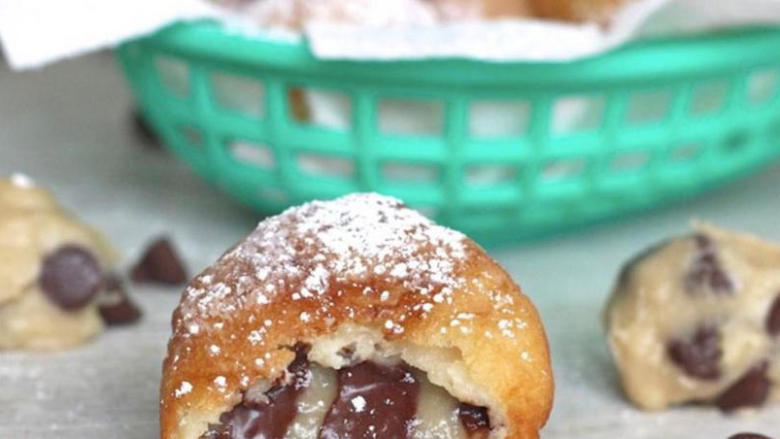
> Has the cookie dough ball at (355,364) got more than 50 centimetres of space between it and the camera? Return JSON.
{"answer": false}
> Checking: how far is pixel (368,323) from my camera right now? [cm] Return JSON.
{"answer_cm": 23.4}
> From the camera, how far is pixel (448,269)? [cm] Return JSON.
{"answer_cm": 23.9}
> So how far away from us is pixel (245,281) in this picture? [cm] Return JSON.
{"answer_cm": 23.9}
